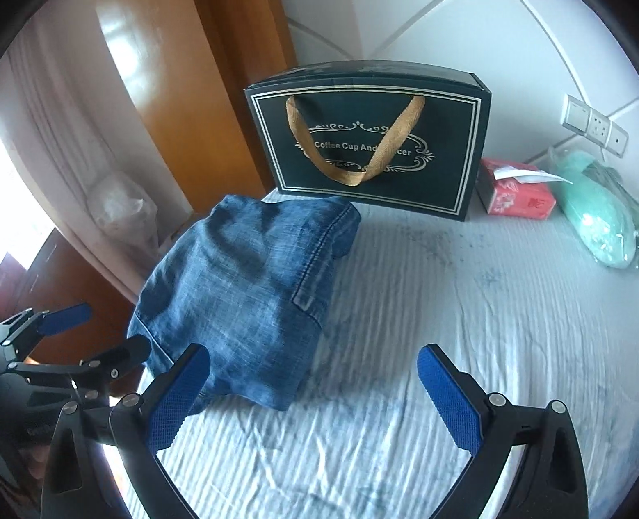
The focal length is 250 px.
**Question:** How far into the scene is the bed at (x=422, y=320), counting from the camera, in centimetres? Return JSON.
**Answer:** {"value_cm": 23.3}

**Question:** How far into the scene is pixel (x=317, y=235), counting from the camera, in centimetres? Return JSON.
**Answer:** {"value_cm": 23.4}

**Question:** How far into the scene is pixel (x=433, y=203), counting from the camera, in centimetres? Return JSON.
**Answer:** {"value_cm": 29.9}

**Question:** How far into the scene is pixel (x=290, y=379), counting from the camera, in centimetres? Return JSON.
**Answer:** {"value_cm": 19.2}

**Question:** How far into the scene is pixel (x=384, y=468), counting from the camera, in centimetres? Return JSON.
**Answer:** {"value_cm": 15.4}

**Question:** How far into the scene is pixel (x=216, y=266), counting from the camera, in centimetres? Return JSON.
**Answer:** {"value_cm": 23.4}

